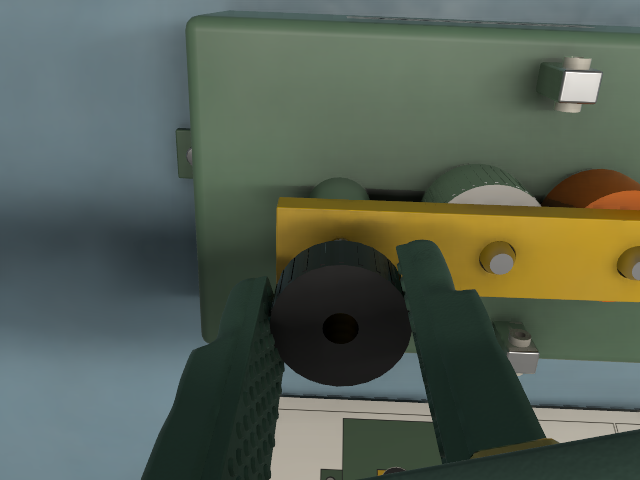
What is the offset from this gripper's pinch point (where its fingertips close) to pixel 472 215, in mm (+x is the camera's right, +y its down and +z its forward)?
(41, -21, 20)

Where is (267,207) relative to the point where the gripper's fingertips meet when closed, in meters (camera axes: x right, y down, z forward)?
(-0.025, -0.026, 0.060)

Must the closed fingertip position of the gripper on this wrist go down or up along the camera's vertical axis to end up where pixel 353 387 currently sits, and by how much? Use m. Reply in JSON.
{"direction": "down", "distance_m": 0.072}

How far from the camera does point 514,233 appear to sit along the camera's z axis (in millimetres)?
174

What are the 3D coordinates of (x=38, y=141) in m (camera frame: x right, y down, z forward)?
(-0.137, -0.048, 0.276)

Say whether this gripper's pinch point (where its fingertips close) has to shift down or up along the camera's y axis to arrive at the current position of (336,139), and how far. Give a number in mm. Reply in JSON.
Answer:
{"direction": "up", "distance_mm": 50}

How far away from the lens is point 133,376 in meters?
0.330

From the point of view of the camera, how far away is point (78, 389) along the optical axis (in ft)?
1.098

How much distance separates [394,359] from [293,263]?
3.4 centimetres

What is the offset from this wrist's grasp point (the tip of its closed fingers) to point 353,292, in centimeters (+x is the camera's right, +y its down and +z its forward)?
(0.3, -0.2, -2.0)

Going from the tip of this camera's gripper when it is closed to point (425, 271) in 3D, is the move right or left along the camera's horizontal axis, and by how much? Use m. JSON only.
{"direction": "right", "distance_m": 0.018}

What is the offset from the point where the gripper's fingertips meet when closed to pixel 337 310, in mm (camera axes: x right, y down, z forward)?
(-1, 3, -18)

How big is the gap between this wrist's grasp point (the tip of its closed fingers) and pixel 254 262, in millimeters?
76

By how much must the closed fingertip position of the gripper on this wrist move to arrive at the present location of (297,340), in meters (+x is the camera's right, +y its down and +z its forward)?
(-0.011, 0.010, -0.014)

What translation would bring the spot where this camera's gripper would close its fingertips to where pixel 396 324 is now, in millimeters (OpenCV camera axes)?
(13, 6, -17)

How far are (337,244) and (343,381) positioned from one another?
3.4 centimetres

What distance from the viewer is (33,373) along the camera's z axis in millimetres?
331

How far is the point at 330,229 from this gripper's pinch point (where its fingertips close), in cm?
2.8

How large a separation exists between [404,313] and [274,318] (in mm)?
31

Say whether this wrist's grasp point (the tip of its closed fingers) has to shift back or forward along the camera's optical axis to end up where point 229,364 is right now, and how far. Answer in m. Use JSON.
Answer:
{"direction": "back", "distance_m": 0.038}
